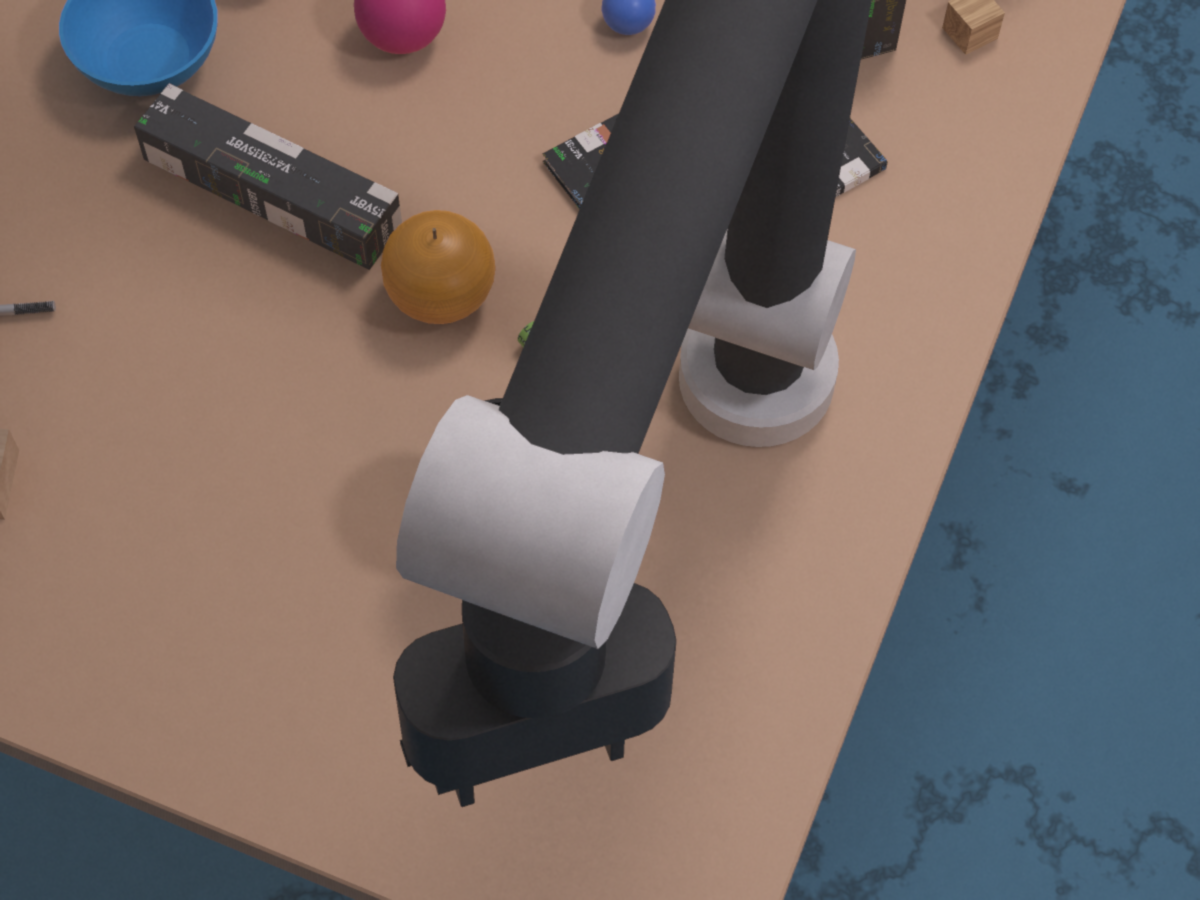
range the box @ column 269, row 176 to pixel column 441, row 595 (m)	0.32
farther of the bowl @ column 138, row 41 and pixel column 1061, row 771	pixel column 1061, row 771
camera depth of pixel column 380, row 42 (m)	1.55
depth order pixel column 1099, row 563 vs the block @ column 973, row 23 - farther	pixel column 1099, row 563
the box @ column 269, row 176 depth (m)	1.48
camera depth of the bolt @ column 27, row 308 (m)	1.47
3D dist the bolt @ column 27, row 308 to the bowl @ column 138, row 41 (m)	0.24
